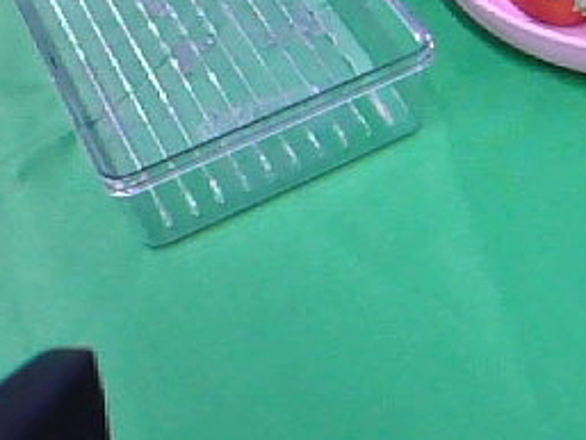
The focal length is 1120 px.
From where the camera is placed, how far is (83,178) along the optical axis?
1.542 ft

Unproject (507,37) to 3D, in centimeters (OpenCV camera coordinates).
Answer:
(9.0, -7.7, 46.6)

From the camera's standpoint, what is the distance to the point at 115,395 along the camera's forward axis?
410mm

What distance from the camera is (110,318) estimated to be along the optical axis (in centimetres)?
42.9

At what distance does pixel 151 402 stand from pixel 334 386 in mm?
63

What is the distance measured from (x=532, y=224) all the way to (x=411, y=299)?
5.7cm

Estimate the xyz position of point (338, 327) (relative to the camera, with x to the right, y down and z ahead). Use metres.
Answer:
(0.017, 0.039, 0.413)

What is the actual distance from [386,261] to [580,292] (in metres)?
0.073

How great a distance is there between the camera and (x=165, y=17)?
0.519 m

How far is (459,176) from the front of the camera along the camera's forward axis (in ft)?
1.460

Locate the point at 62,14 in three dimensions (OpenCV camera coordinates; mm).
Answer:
(-104, -94, 529)

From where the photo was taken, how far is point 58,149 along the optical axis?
48.1 centimetres

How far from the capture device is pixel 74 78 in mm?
504

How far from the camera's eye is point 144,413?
1.326 feet

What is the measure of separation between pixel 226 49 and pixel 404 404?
0.190 m

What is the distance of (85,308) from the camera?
1.420 ft

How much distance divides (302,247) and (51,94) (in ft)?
0.461

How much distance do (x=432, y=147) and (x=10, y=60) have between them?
0.195 m
